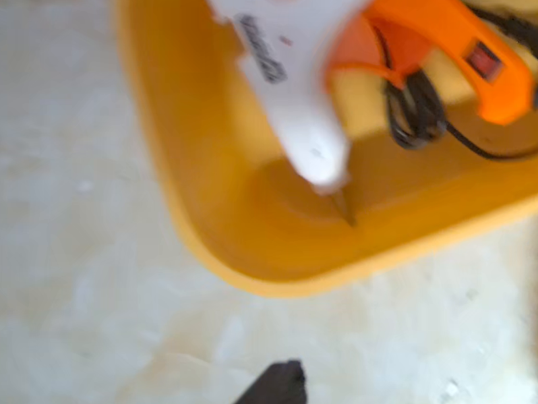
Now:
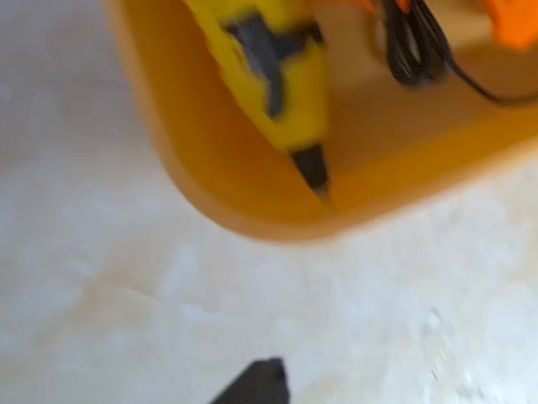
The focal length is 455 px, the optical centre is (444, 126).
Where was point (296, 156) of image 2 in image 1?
moved
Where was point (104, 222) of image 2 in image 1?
[167, 296]
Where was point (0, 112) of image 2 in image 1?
[82, 204]
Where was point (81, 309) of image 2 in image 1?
[150, 371]
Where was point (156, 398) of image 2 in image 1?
out of view
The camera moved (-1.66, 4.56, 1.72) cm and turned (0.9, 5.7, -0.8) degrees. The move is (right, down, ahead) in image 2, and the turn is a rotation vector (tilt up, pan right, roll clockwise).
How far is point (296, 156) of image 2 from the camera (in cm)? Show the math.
In image 1: it moved, so can't triangulate
Depth by eye ~ 17.6 cm
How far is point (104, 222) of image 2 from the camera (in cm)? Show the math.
In image 1: (167, 296)
Lens distortion: small, but non-square pixels can throw off triangulation
Depth by eye ~ 21.0 cm
